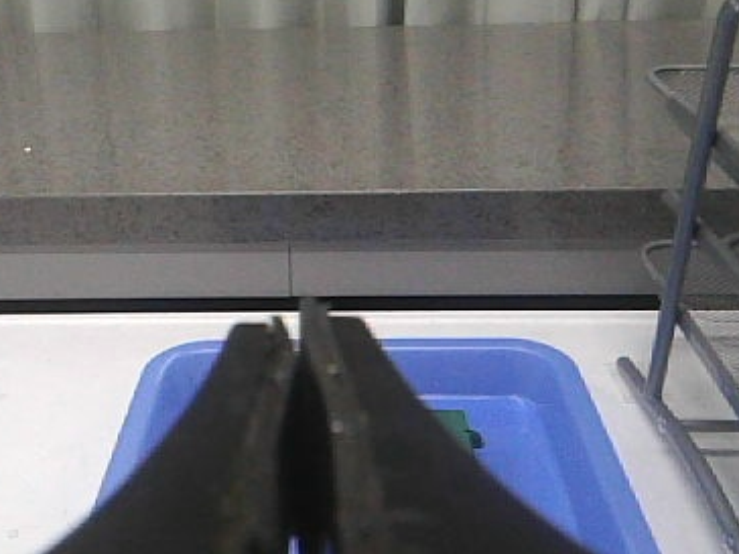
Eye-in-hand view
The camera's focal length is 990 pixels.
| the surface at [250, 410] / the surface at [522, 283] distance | 67.1 centimetres |
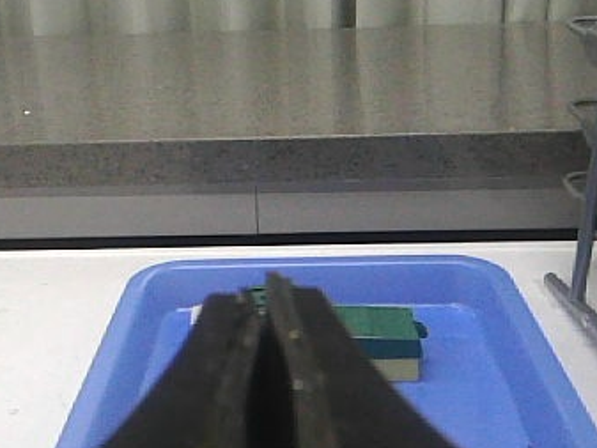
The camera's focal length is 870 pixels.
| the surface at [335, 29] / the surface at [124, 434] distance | 118.1 centimetres |
